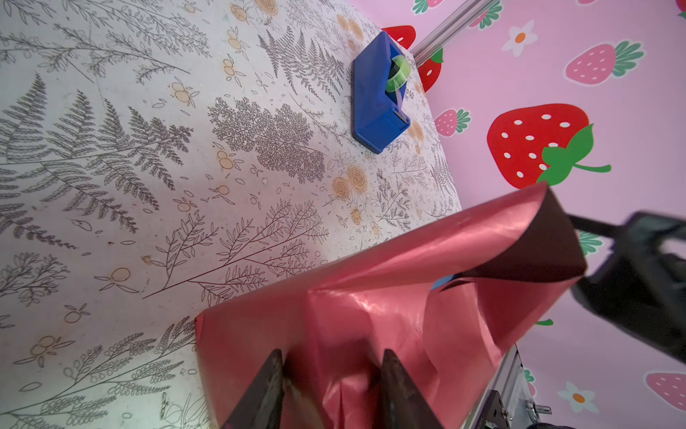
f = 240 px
(1) Alignment to the blue tape dispenser at (379, 64), two components please: lateral and vertical.
a) 7 cm right; 13 cm up b) 7 cm left; 13 cm up c) 7 cm right; 13 cm down d) 7 cm left; 13 cm down
Solution: a)
(2) What's the hand-relative offset to the gift box at (363, 306)?
a) 1 cm right; 2 cm up; 1 cm forward b) 1 cm right; 2 cm down; 1 cm forward
Solution: a)
(3) What is the projected distance from the fingertips to the blue tape dispenser at (379, 64) along the approach direction?
a) 35 cm b) 68 cm c) 133 cm
Solution: a)
